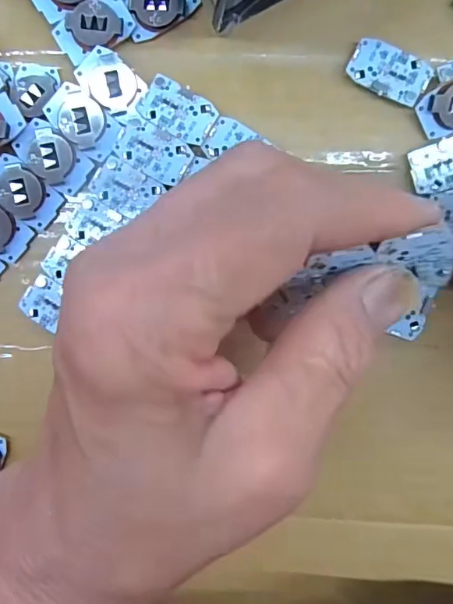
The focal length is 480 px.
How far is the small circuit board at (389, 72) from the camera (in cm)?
18.5
